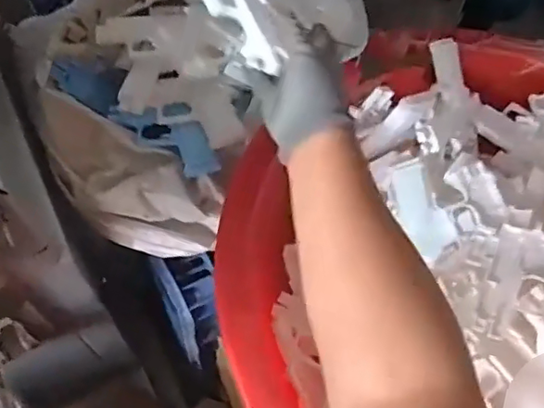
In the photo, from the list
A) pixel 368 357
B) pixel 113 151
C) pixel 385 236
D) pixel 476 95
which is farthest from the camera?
pixel 476 95

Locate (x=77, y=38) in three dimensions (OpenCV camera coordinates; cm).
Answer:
(-24.2, -20.4, 68.9)

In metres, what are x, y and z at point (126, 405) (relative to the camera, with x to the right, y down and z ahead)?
(-0.262, 0.361, 0.992)

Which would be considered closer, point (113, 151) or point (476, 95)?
point (113, 151)

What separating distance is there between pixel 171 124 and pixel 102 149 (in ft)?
0.285

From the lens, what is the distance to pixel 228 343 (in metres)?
0.561

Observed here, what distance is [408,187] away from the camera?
67.6 cm

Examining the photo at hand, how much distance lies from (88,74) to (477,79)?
0.486 m

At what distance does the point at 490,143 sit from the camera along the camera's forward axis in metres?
0.751

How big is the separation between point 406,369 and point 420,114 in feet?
1.342

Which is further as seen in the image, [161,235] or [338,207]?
[161,235]

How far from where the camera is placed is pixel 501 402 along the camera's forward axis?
23.90 inches

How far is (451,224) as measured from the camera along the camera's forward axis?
2.160ft

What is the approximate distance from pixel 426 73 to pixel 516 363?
33.9 cm

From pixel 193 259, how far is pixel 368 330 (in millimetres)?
426

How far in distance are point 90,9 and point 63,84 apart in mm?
102

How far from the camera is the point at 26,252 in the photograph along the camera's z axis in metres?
0.511

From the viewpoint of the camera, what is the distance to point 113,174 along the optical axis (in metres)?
0.664

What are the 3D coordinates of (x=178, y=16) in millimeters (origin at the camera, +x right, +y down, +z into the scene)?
(-114, -223, 679)

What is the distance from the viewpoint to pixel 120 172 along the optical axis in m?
0.665

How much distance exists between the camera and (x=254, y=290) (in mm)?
591

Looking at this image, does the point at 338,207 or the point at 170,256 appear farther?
the point at 170,256

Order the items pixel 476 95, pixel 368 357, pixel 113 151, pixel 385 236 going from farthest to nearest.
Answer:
pixel 476 95, pixel 113 151, pixel 385 236, pixel 368 357
